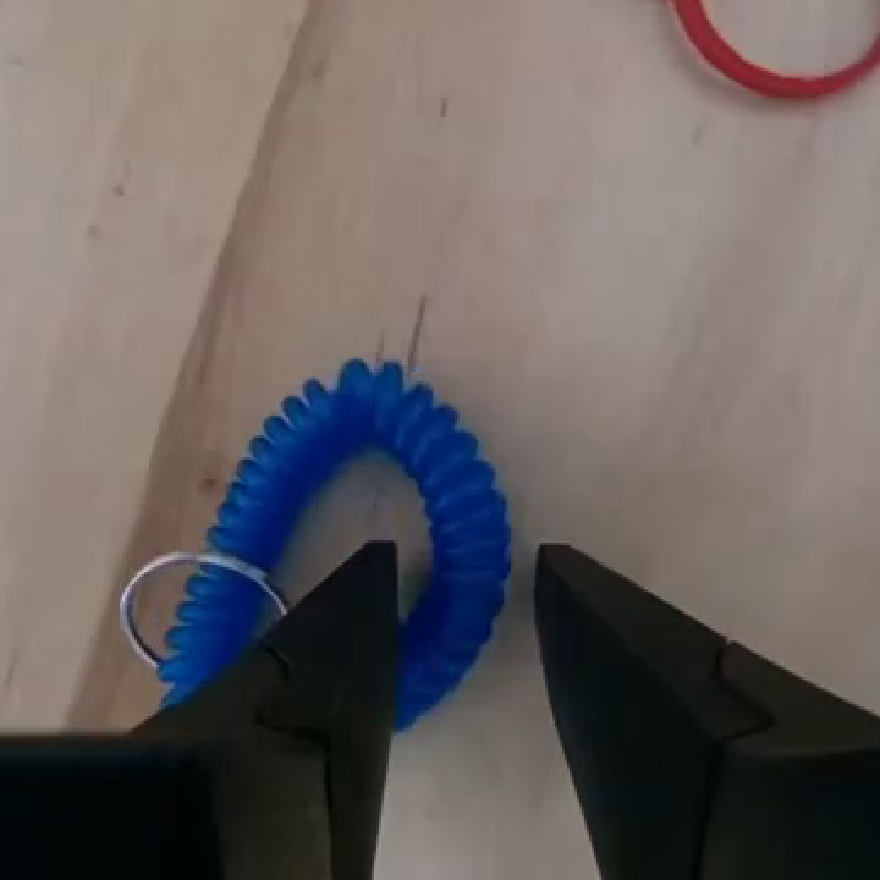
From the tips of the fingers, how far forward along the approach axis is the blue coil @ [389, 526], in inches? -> The blue coil @ [389, 526] is 0.2 in ahead.
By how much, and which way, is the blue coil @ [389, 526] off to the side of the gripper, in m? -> Best guess: 0.012 m to the left.
